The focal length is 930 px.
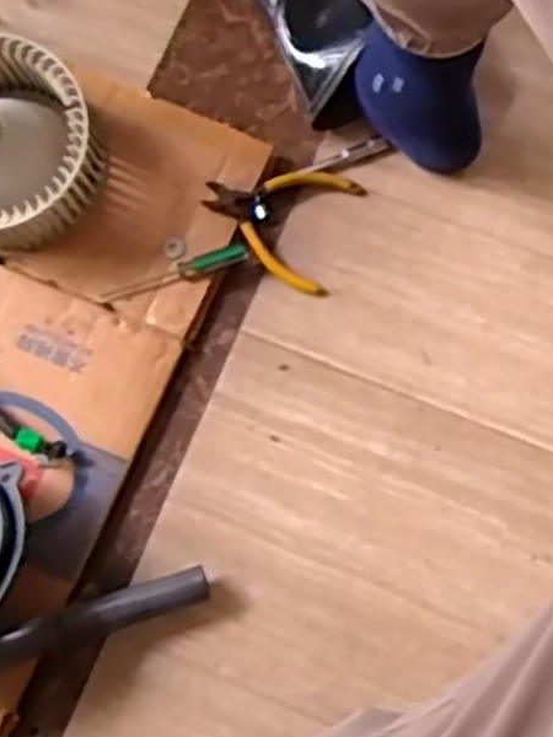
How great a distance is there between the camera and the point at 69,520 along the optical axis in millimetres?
697

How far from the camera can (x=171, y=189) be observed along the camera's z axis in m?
0.742

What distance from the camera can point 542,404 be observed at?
0.699m

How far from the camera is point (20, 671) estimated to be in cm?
68.1

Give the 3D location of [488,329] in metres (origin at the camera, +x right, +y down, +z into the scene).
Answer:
(0.166, -0.030, 0.715)

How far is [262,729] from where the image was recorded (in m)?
0.669

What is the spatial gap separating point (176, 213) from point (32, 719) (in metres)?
0.393

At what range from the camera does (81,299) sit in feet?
2.378

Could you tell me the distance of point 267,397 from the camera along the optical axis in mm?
716

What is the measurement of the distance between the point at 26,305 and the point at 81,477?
0.140 metres

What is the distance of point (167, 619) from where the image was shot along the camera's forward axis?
0.685 m

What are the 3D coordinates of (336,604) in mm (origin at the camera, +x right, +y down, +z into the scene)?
(45, 175, 684)

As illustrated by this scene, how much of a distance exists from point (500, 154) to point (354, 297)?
16.8 centimetres

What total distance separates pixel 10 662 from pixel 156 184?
0.373 m

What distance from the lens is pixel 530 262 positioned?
0.724 m

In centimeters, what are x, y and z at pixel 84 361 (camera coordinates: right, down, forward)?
(-14.5, -0.5, 71.9)

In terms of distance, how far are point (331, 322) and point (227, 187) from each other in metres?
0.134

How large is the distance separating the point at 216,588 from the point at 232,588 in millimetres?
12
